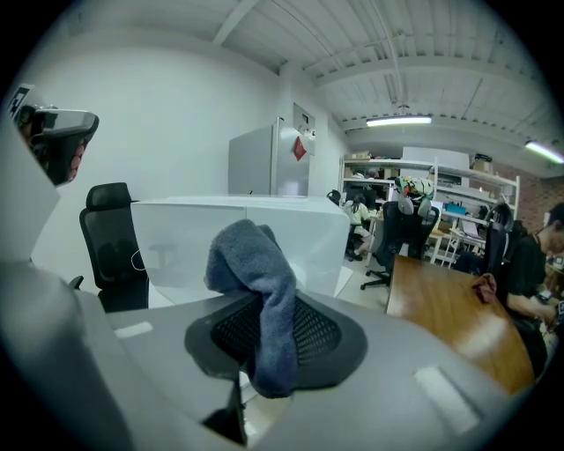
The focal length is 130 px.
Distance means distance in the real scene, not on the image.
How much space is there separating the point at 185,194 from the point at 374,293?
2.20m

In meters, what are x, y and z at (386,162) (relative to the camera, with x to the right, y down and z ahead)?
(2.150, -1.256, 2.163)

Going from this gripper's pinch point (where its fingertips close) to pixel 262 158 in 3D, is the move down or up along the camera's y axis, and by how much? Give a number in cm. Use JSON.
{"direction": "up", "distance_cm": 49.5}

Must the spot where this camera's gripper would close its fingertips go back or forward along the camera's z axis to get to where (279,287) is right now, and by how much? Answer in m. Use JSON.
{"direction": "back", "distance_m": 0.023}

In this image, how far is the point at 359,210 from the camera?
1987mm

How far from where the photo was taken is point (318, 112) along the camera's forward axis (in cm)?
162.0

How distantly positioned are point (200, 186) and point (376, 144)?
3812mm

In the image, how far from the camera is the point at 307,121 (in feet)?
4.85

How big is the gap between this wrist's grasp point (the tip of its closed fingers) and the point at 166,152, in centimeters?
127.1

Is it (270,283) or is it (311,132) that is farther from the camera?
(311,132)

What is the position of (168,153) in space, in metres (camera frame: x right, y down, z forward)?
(-0.887, -0.553, 0.788)

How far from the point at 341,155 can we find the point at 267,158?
2799mm

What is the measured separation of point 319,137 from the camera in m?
1.73

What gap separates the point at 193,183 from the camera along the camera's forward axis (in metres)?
0.99

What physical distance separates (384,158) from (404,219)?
7.273 feet

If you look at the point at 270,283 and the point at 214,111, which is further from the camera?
the point at 214,111

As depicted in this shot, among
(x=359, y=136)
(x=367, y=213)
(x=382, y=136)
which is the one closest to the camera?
(x=367, y=213)

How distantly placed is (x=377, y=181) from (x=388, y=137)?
46.01 inches

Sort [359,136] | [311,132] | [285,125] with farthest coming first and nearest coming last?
[359,136]
[311,132]
[285,125]

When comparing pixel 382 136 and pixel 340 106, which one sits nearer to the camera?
pixel 340 106

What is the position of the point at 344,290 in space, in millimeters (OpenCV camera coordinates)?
(740, 786, 1389)

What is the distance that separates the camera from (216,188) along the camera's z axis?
114.0cm

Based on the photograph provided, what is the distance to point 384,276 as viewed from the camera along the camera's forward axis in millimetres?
1382

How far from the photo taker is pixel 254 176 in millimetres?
919

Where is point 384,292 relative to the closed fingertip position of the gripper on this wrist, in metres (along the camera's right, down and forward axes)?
(1.266, 0.781, 1.169)

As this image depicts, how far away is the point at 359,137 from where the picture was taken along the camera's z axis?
271.1cm

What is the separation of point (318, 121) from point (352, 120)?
1.68 metres
